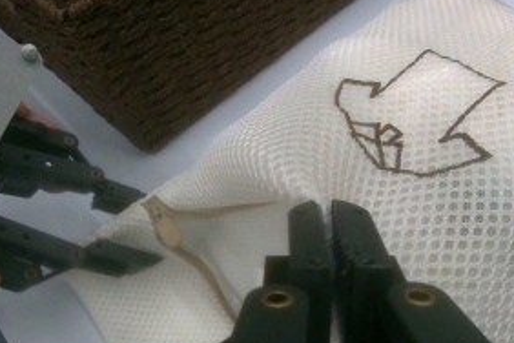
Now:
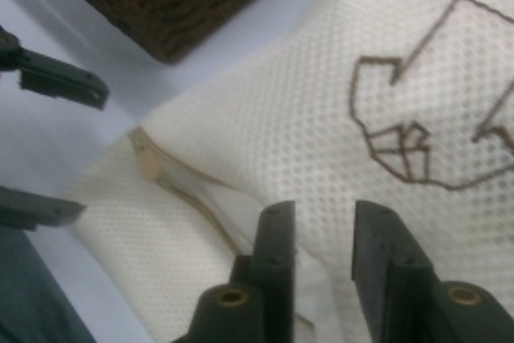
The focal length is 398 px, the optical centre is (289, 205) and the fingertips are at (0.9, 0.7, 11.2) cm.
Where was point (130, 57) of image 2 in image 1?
[113, 146]
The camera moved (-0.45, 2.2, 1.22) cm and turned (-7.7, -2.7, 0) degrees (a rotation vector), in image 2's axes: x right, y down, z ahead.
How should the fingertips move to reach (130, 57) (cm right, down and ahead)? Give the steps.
Same point in image 1: (113, 146)
Lens distortion: small
Corrected for the turn = (113, 146) rotated by (7.7, 2.7, 0) degrees = (130, 92)
Shift in y = 92 − 57 = 35 px
Pixels from centre = 92 − 205 = -113 px
Depth = (focal length × move down − pixels from centre × move ahead) / shift = (398 × 2.2 − (-113) × 1.22) / 35 = (875.6 − (-137.86)) / 35 = 1013.46 / 35 = 29.0 cm
Right of the camera ≈ -11.6 cm
Down from the camera ≈ -10.9 cm
From the fingertips = (right, down, depth) − fingertips = (-11.6, -10.9, 29.0) − (0.9, 0.7, 11.2) = (-12.5, -11.6, 17.8) cm
Is that point where the fingertips would close? no
